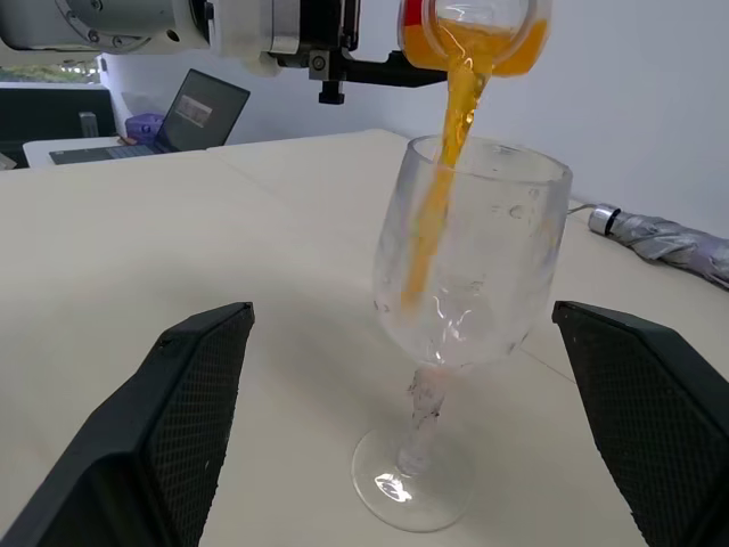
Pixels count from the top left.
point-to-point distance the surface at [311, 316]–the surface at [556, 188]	238 mm
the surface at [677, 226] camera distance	505 mm
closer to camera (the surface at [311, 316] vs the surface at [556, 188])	the surface at [556, 188]
